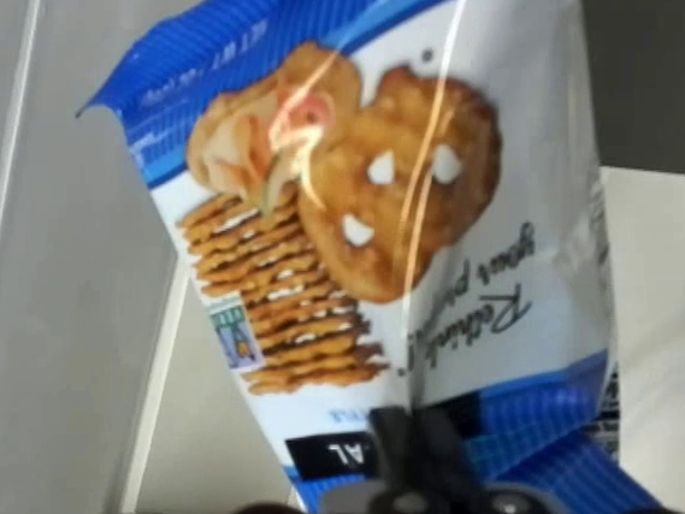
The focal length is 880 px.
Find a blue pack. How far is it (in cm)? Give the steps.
Location: (354, 111)
Edges: (194, 277), (602, 219)
Apparent span = √((602 − 194)² + (277 − 219)²) = 412 px
Actual span ≈ 7.2 cm
Distance from the camera = focal length × actual span ÷ apparent span = 880 × 7.2 ÷ 412 = 15.4 cm
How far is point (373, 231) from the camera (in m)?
0.147
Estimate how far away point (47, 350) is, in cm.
47.8
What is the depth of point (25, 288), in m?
0.463
